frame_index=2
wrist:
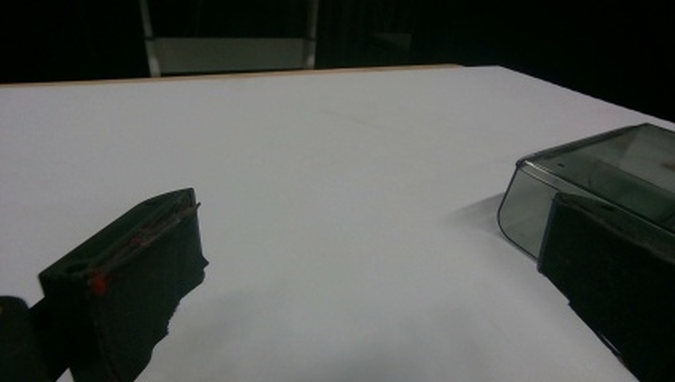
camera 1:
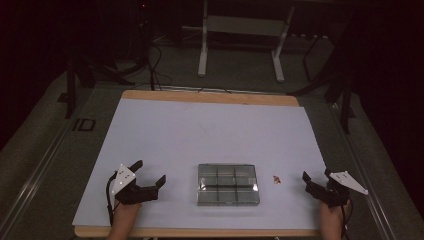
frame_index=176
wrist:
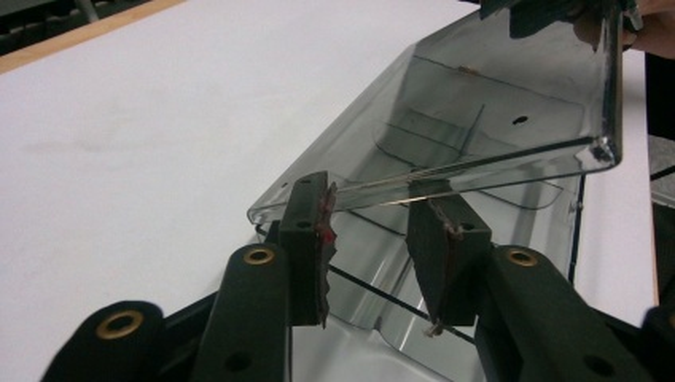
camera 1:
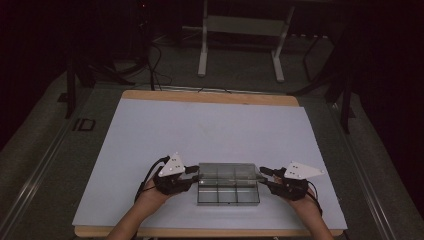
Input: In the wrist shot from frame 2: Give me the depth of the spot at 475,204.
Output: 24.2 centimeters
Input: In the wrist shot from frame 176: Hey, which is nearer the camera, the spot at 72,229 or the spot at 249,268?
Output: the spot at 249,268
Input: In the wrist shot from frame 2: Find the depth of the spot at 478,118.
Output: 39.3 centimeters
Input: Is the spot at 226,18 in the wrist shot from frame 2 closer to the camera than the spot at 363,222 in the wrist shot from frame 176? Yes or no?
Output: no
